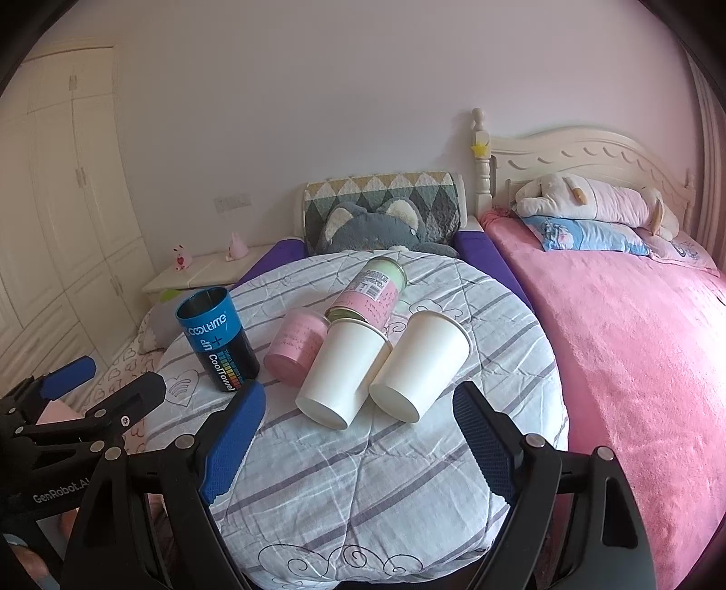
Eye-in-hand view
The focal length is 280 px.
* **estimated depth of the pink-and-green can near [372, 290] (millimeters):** 334
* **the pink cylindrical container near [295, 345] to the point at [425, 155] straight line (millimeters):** 1187
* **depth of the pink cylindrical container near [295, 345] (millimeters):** 283
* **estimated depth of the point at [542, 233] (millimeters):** 861
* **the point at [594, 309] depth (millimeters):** 534
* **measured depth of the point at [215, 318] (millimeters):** 253
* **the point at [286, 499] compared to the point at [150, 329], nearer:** point at [286, 499]
